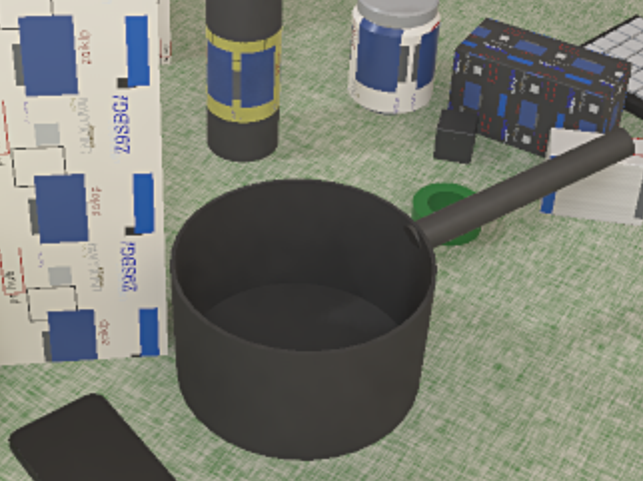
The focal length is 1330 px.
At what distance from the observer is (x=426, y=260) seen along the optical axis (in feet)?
2.864

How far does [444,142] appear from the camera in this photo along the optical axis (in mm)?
1090

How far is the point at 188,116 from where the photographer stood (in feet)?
3.721

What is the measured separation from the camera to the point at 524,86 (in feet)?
3.546

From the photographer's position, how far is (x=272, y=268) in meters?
0.960

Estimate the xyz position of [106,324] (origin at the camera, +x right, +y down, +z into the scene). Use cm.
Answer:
(-14.3, 5.5, 88.8)

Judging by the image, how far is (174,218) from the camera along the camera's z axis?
1.028m

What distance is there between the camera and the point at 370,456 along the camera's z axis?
2.811 ft

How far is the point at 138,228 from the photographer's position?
0.840 metres

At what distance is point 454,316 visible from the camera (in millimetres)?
959
